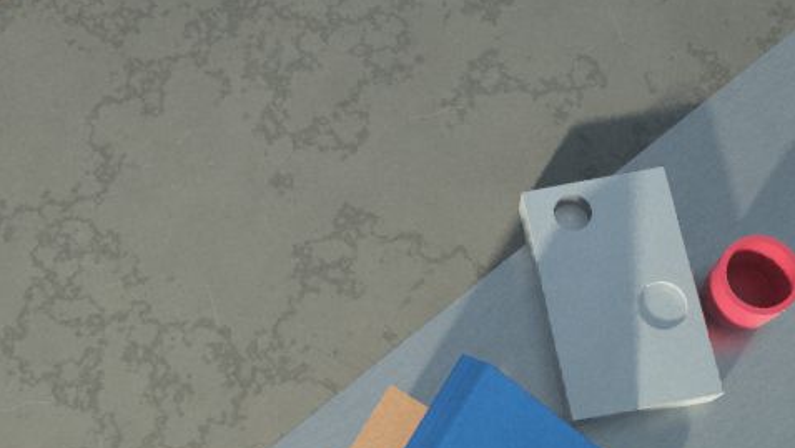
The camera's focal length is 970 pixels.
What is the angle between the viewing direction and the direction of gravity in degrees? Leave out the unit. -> 19
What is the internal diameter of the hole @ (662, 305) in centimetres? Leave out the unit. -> 2.5
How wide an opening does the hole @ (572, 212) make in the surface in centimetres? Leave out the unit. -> 2.0
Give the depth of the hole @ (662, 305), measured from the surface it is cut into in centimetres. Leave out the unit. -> 0.3
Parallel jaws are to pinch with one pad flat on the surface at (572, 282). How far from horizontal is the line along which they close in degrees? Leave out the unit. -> 90
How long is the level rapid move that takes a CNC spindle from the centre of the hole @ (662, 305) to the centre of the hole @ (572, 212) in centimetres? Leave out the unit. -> 6.7
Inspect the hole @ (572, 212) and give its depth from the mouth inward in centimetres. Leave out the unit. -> 1.6
